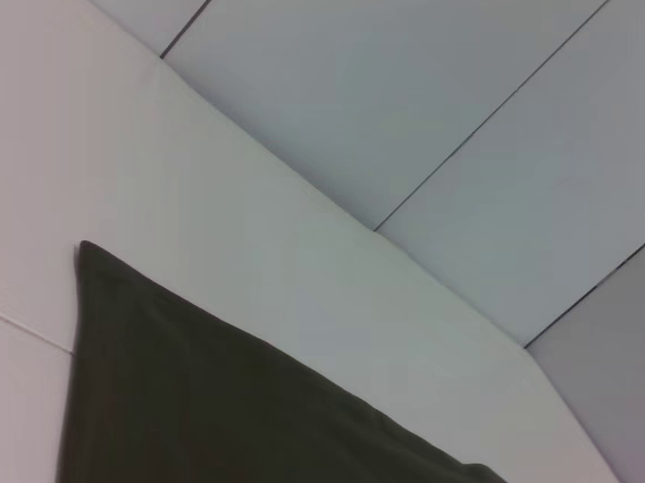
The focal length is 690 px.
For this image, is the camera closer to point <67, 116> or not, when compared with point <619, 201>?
yep
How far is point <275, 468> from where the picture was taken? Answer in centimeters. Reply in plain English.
About 37.2 cm.
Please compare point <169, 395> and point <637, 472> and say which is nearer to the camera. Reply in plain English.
Point <169, 395>.
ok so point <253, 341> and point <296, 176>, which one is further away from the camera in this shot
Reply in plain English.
Probably point <296, 176>.
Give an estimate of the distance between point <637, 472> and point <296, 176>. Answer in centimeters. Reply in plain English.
The distance is about 61.0 cm.
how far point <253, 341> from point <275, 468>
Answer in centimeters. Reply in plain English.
Straight line: 10.7 cm.
